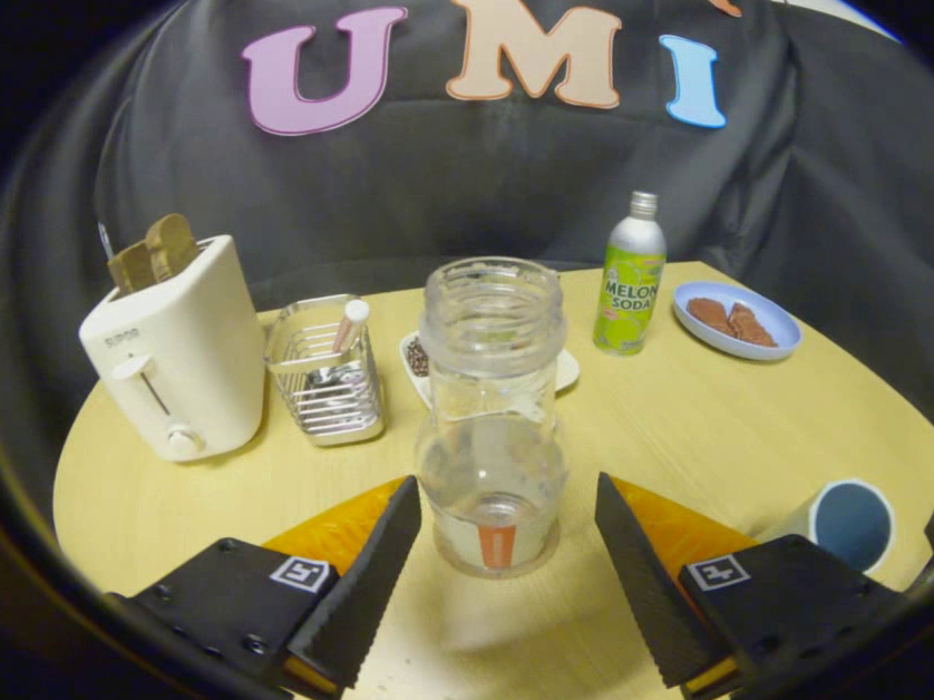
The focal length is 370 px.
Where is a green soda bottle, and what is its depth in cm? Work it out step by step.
Pixel: (631, 279)
Edges: (603, 268), (661, 278)
Size in the image = √((661 − 603)² + (278 − 268)²) = 59 px
True size ≈ 5.8 cm
Distance from the camera = focal length × true size / size in the image = 370 × 5.8 / 59 = 36.4 cm
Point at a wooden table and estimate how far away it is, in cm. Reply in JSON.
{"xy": [723, 429], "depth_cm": 27.8}
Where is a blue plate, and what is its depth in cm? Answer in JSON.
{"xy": [737, 320], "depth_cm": 42.8}
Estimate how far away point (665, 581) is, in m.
0.068
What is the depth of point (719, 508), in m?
0.203
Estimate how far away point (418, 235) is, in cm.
57.6
